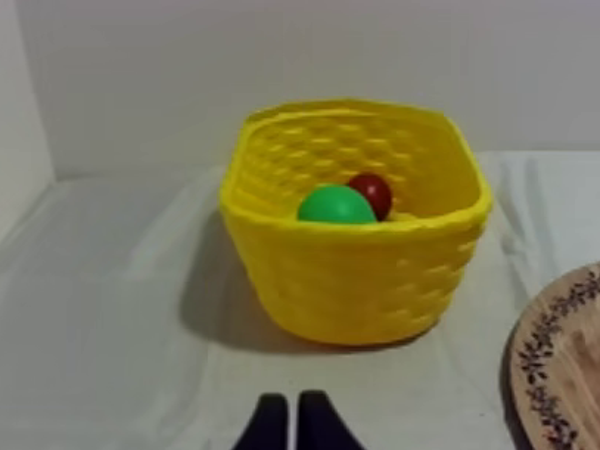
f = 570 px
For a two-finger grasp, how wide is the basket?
The basket is roughly 0.171 m across.

